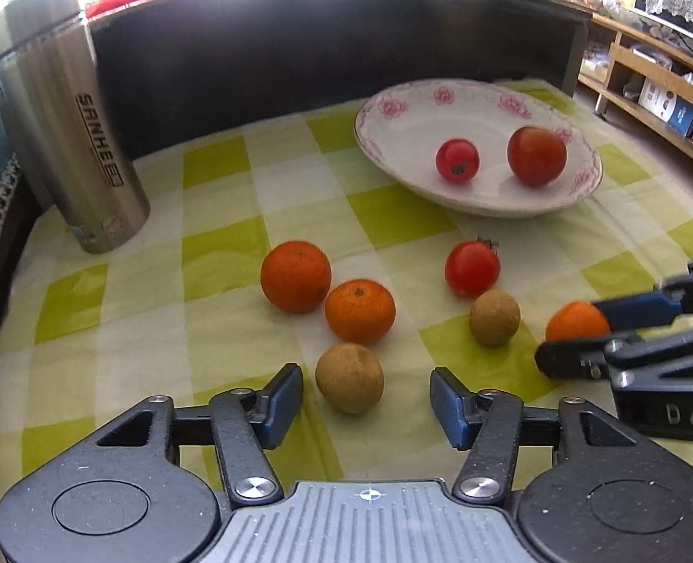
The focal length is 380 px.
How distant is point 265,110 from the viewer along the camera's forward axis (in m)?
0.313

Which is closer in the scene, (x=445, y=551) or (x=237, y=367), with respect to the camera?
(x=445, y=551)

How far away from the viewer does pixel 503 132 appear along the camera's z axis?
28.1 cm

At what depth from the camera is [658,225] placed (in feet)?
0.716

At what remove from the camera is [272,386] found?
0.119 m

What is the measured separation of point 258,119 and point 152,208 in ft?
0.422

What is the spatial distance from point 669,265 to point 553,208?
0.112m

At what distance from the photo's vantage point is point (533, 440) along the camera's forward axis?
0.293ft

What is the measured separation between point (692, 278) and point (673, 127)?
48.96 inches

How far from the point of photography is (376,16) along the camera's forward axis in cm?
27.2

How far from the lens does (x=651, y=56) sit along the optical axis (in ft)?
2.461

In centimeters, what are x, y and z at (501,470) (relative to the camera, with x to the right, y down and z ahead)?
(3.0, 3.7, 6.3)

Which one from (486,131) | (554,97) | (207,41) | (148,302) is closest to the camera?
(148,302)

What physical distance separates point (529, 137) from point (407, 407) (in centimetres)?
18.4

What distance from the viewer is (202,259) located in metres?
0.215

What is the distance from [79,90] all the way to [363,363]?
0.691 feet

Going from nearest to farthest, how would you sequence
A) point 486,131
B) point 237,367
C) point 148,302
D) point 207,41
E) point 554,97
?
point 237,367 < point 148,302 < point 207,41 < point 486,131 < point 554,97

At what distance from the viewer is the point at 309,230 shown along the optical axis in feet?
0.747

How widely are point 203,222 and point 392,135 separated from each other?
15.0cm

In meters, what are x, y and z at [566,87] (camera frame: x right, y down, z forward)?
(0.284, -0.256, 0.391)

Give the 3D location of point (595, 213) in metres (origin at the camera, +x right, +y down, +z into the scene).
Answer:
(0.178, -0.050, 0.229)

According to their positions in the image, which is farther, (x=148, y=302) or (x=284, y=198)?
(x=284, y=198)

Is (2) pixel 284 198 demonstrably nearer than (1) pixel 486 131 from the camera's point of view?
Yes
